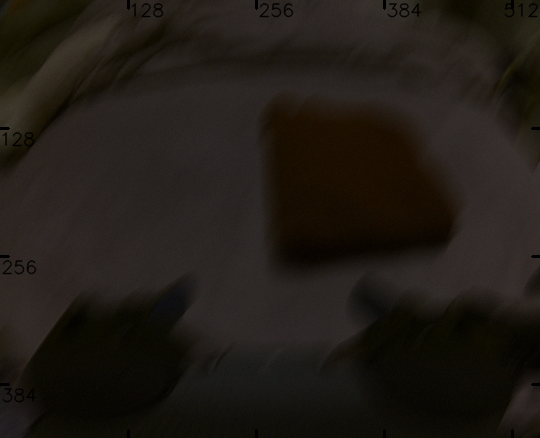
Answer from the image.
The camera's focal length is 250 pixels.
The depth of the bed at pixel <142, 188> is 32.8 cm.
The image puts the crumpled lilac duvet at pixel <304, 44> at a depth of 49.1 cm.
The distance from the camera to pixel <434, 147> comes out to 35.9 cm.
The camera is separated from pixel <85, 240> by 27.6 cm.
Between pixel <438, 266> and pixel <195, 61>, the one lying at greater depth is pixel <195, 61>.
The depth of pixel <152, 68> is 53.9 cm.
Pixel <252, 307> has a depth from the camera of 23.0 cm.
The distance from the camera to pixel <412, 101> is 45.0 cm.
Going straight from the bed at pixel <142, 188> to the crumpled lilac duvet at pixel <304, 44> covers 49.0 cm.
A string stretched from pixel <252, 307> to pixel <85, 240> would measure 24.6 cm.
